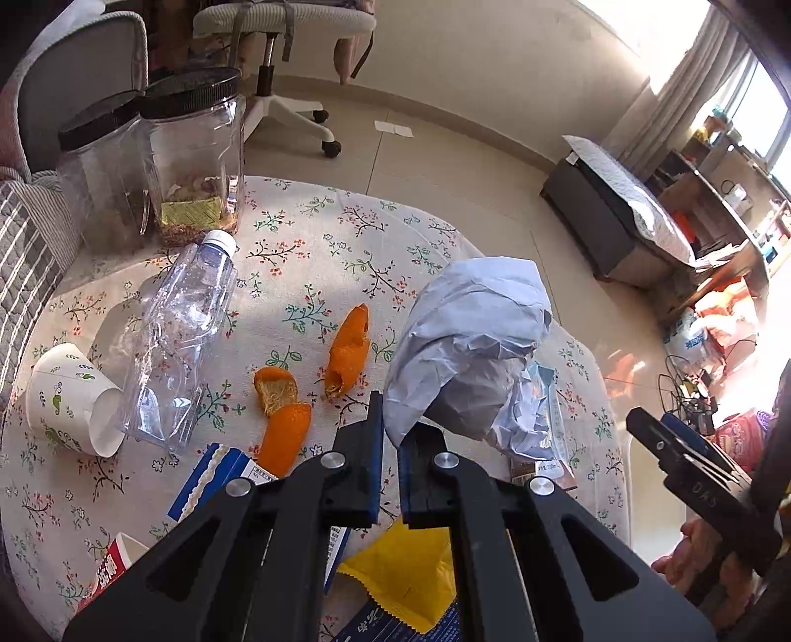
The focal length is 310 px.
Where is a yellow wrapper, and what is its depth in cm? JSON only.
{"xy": [405, 569], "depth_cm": 13.4}
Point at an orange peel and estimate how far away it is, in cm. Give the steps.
Pixel: (350, 346)
Opposite edges: (335, 398), (362, 304)
Size in pixels = √((362 - 335)² + (398 - 304)²) = 98 px
Actual size ≈ 7.5 cm
Depth = focal length · actual size / size in pixels = 310 · 7.5 / 98 = 23.7 cm
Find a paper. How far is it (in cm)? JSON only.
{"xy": [476, 324], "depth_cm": 9.5}
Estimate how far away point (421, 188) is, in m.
0.899
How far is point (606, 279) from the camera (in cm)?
97.0
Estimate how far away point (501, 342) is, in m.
0.090
